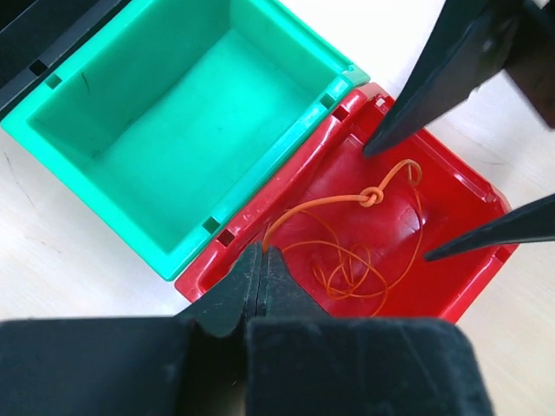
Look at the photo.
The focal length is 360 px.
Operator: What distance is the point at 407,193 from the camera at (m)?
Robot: ~0.263 m
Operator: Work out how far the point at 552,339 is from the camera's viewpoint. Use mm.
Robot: ~258 mm
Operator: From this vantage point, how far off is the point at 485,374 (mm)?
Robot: ~251 mm
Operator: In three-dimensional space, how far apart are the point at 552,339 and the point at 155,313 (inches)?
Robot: ~11.3 in
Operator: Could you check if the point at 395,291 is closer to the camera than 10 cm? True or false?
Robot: False
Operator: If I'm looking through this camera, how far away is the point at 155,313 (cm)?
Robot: ~24.3 cm
